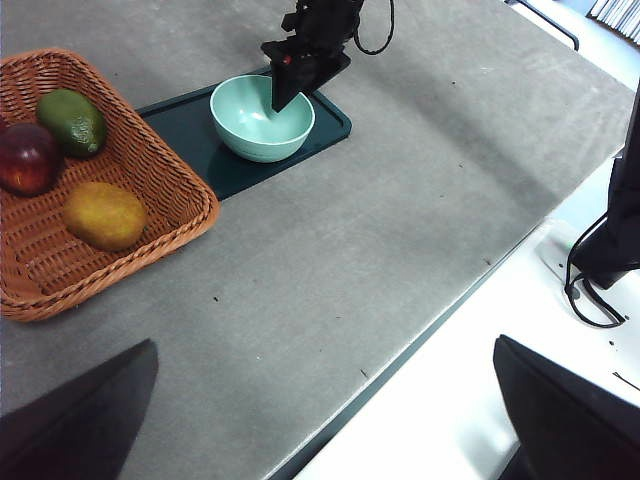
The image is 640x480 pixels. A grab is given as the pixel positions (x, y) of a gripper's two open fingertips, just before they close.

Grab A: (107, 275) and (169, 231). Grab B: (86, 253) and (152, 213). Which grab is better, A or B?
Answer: B

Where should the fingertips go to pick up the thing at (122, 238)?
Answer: [[76, 258], [140, 193]]

